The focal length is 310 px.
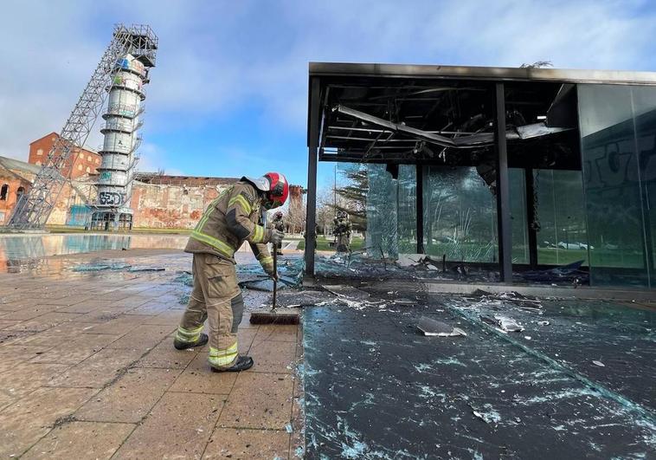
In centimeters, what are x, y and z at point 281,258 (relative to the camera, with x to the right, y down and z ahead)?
(-178, 110, 1184)

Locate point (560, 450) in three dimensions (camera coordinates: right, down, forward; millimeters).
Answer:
(1173, 1110, 1556)

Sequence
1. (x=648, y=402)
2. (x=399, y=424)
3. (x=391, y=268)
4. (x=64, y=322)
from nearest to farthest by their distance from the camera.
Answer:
(x=399, y=424)
(x=648, y=402)
(x=64, y=322)
(x=391, y=268)

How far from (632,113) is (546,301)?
155 inches

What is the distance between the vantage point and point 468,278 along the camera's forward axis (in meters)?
7.26

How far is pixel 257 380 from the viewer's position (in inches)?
86.2

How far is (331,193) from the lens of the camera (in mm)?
25031

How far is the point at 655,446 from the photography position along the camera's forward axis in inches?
62.4

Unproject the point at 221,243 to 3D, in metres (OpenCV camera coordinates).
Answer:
(-0.86, 0.11, 2.50)

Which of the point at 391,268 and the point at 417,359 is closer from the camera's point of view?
the point at 417,359

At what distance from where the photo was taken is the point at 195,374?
226cm

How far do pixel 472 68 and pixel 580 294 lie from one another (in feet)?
15.1

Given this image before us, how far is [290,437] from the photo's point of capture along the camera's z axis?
157 cm

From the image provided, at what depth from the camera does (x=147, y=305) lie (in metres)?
4.27

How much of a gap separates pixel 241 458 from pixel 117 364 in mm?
1550

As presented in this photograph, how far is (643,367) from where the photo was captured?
2.60 m

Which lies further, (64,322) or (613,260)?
(613,260)

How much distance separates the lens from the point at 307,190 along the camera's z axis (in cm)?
606

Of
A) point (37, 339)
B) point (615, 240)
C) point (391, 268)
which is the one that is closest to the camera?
point (37, 339)

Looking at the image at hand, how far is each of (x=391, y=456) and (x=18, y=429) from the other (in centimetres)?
188

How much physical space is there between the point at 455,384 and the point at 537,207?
9.33 meters

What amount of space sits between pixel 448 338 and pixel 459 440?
176 centimetres

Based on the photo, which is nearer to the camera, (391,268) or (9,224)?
(391,268)
